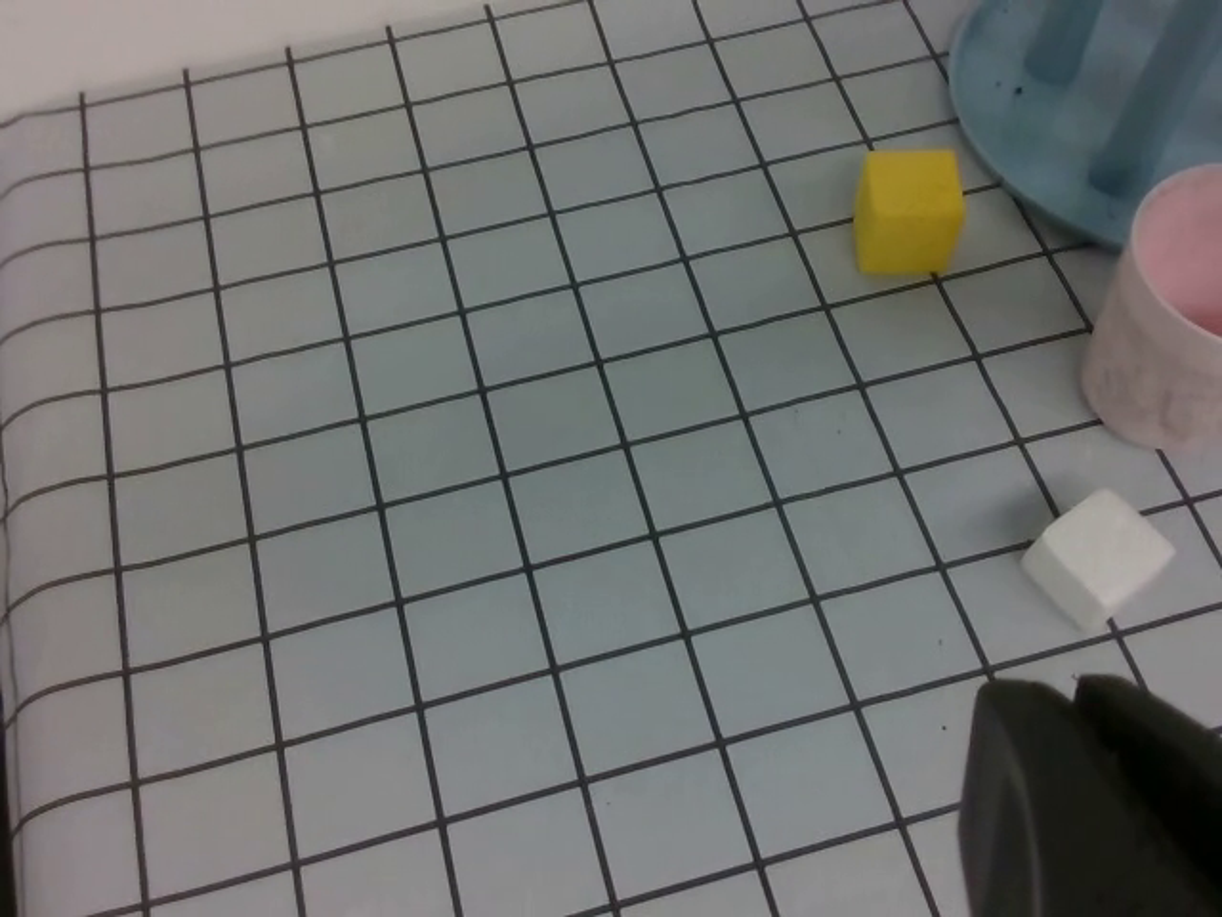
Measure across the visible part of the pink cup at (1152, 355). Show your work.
Real span ≈ 9.8 cm
Edges: (1152, 191), (1152, 446)
Span in pixels = 446 - 191 = 255 px
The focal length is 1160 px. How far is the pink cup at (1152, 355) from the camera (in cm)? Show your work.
Distance = focal length × real span / span in pixels = 1160 × 9.8 / 255 = 44.6 cm
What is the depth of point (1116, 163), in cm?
49.8
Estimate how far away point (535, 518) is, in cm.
46.8
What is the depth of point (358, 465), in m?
0.48
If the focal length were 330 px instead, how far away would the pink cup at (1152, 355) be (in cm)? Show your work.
Distance = focal length × real span / span in pixels = 330 × 9.8 / 255 = 12.7 cm
